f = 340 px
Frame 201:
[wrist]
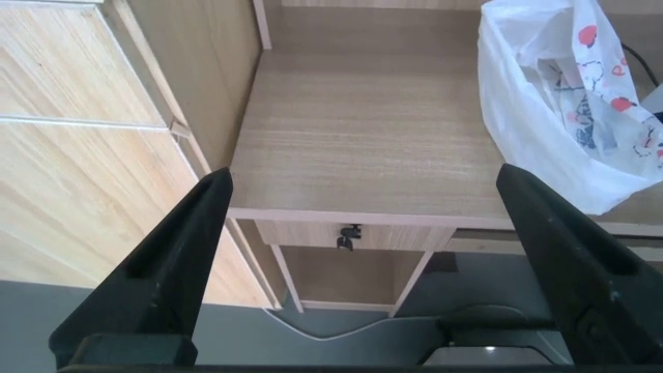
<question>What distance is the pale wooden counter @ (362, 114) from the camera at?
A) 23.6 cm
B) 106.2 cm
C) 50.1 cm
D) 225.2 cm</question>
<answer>C</answer>
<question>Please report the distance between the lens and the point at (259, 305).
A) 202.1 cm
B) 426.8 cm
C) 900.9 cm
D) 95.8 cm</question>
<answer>D</answer>
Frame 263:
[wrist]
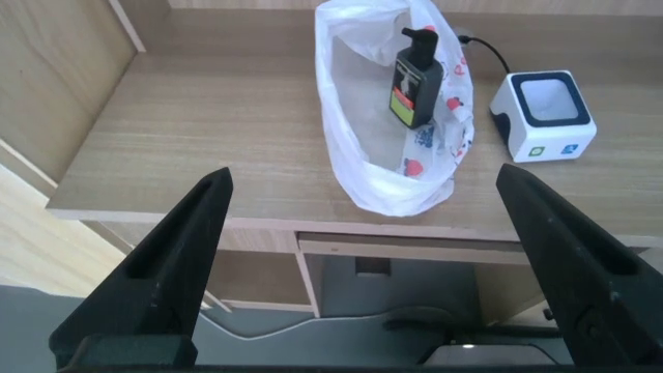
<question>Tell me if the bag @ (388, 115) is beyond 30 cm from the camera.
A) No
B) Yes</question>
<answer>B</answer>
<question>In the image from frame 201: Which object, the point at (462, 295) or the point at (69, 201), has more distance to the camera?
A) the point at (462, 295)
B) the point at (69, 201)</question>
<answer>A</answer>
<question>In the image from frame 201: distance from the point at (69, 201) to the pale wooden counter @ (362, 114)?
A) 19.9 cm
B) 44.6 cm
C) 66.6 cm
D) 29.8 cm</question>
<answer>B</answer>
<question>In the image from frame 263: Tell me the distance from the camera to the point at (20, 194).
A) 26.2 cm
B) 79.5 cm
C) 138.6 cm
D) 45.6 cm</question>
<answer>D</answer>
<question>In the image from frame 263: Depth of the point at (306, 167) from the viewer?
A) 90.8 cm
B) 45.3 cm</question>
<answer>B</answer>
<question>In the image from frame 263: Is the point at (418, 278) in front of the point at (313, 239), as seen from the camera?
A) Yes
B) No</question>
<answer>B</answer>
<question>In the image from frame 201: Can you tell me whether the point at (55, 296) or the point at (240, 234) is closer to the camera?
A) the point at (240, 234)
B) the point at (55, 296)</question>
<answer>A</answer>
